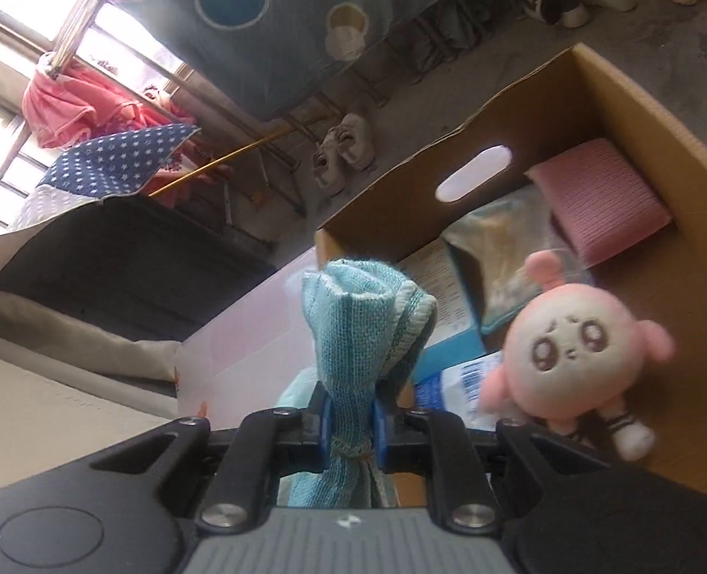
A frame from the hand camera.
> Depth difference? pixel (16, 154) vs. pixel (544, 227). A rough figure will do.
85 centimeters.
> Depth difference? pixel (290, 150) vs. pixel (371, 75). A rough figure will do.
22 centimeters.
> Depth difference? pixel (373, 112) vs. pixel (570, 164). A rough figure will do.
111 centimeters.
> How much distance separates the camera from pixel (601, 364)? A rough figure will do.
23 centimeters.
> Work out how far pixel (290, 150) is from pixel (371, 75). A rough figure will do.
44 centimeters.
